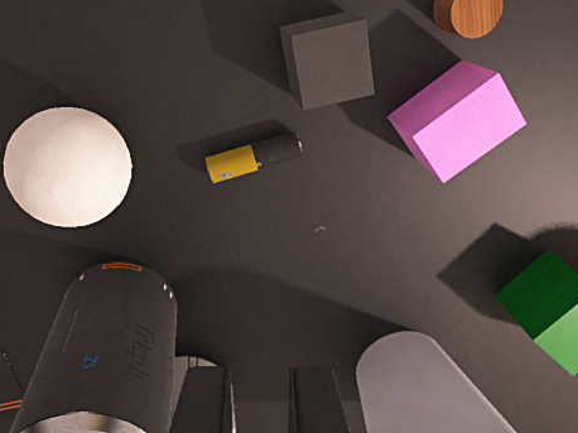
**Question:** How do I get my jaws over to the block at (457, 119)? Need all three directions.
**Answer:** 3.7 in right; 0.6 in up; 6.2 in forward.

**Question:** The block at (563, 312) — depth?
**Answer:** Approx. 12.1 in.

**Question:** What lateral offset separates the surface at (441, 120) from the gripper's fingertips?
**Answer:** 3.4 in right.

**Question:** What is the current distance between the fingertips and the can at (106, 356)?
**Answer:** Approx. 5.1 in.

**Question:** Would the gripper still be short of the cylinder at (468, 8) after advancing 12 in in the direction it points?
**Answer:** No.

